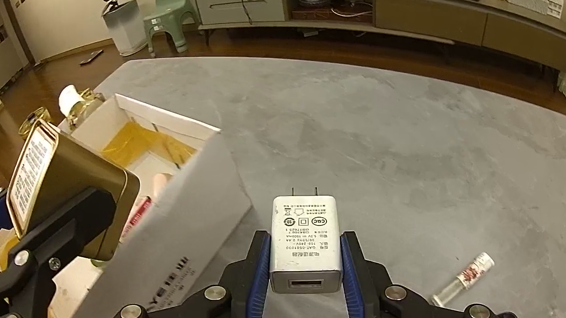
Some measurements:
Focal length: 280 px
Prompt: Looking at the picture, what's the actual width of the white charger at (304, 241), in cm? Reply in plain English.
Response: The span of the white charger at (304, 241) from edge to edge is 2.9 centimeters.

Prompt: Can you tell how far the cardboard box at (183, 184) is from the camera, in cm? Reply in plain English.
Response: The depth of the cardboard box at (183, 184) is 21.6 centimeters.

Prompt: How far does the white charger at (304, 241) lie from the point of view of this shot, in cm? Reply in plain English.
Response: Relative to the camera, the white charger at (304, 241) sits at a depth of 11.5 centimeters.

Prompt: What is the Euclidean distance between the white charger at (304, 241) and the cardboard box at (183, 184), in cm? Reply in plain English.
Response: Taking depth into account, the white charger at (304, 241) and the cardboard box at (183, 184) are 14.2 centimeters apart.

